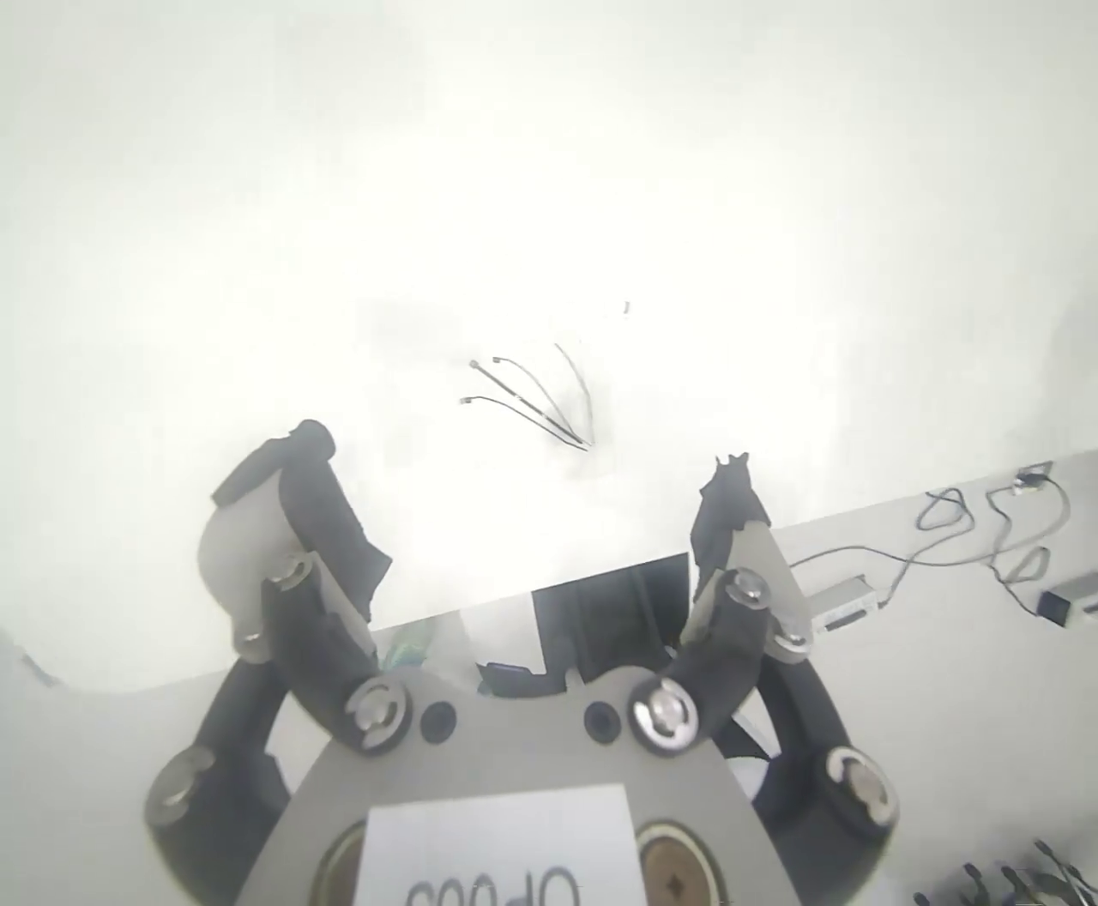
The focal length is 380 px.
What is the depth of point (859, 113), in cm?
23.4
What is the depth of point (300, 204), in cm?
21.3
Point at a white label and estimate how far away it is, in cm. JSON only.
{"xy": [554, 848], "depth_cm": 4.7}
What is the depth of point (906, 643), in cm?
146.0
